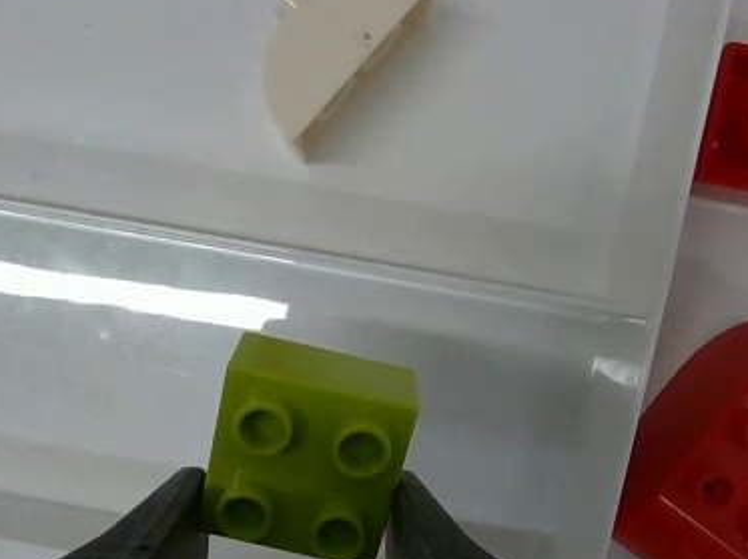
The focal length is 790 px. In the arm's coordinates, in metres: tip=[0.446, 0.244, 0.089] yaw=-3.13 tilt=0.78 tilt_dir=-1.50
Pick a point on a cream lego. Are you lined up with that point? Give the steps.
Cream lego: at (349, 33)
Going straight down, the gripper lands at: (295, 487)
Error right in the image ≈ 0.009 m
Error up in the image ≈ 0.093 m
Image right, in the arm's axes = (cos(yaw), sin(yaw)) = (cos(-3.13), sin(-3.13)) = (-1.000, -0.012)
Image up, in the arm's axes = (-sin(yaw), cos(yaw)) = (0.012, -1.000)
Move = error right * image right + error up * image up = 0.009 * (-1.000, -0.012) + 0.093 * (0.012, -1.000) = (-0.008, -0.093) m
Target = tip + move = (0.446, 0.244) + (-0.008, -0.093) = (0.438, 0.151) m
Length of the move = sqrt((-0.008)^2 + (-0.093)^2) = 0.093 m
Lined up (within 0.02 m)? 0.093 >= 0.02, so no
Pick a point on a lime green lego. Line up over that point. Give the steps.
Lime green lego: at (313, 445)
Going straight down, the gripper lands at: (295, 487)
Error right in the image ≈ 0.005 m
Error up in the image ≈ 0.011 m
Image right, in the arm's axes = (cos(yaw), sin(yaw)) = (cos(-3.13), sin(-3.13)) = (-1.000, -0.012)
Image up, in the arm's axes = (-sin(yaw), cos(yaw)) = (0.012, -1.000)
Move = error right * image right + error up * image up = 0.005 * (-1.000, -0.012) + 0.011 * (0.012, -1.000) = (-0.005, -0.011) m
Target = tip + move = (0.446, 0.244) + (-0.005, -0.011) = (0.441, 0.233) m
Length of the move = sqrt((-0.005)^2 + (-0.011)^2) = 0.012 m
Lined up before the move (within 0.02 m)? 0.012 < 0.02, so yes
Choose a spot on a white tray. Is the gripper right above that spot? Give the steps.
White tray: at (169, 233)
Going straight down, the gripper lands at: (295, 487)
Error right in the image ≈ -0.039 m
Error up in the image ≈ 0.054 m
Image right, in the arm's axes = (cos(yaw), sin(yaw)) = (cos(-3.13), sin(-3.13)) = (-1.000, -0.012)
Image up, in the arm's axes = (-sin(yaw), cos(yaw)) = (0.012, -1.000)
Move = error right * image right + error up * image up = -0.039 * (-1.000, -0.012) + 0.054 * (0.012, -1.000) = (0.040, -0.054) m
Target = tip + move = (0.446, 0.244) + (0.040, -0.054) = (0.486, 0.190) m
Length of the move = sqrt(0.040^2 + (-0.054)^2) = 0.067 m
Lined up (within 0.02 m)? 0.067 >= 0.02, so no
